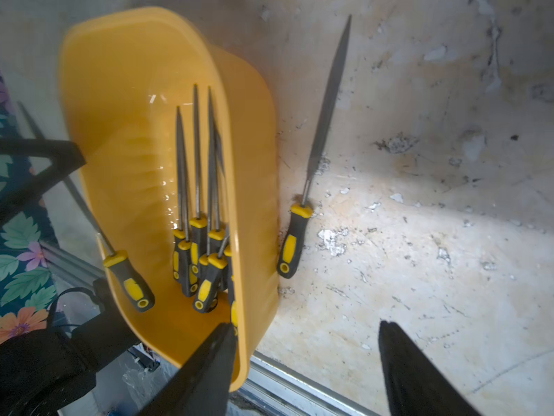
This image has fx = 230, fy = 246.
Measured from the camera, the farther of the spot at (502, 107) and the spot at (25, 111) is the spot at (25, 111).
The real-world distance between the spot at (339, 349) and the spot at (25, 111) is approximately 528 millimetres.
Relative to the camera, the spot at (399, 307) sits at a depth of 164 millimetres.
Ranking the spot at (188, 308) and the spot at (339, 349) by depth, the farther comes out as the spot at (188, 308).
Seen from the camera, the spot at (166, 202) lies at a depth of 257 millimetres.
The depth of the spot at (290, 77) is 159 millimetres.
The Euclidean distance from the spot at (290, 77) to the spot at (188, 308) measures 226 millimetres.
